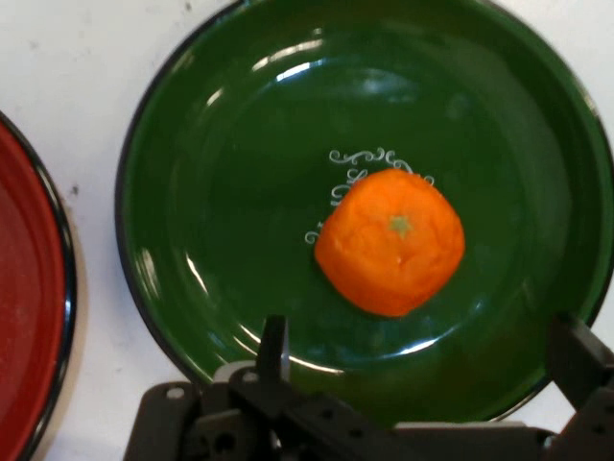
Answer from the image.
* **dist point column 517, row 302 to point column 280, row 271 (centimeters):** 11.4
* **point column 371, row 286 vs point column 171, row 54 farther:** point column 171, row 54
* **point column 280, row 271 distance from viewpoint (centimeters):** 28.4
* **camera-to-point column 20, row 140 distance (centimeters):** 26.4
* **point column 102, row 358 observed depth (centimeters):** 27.6
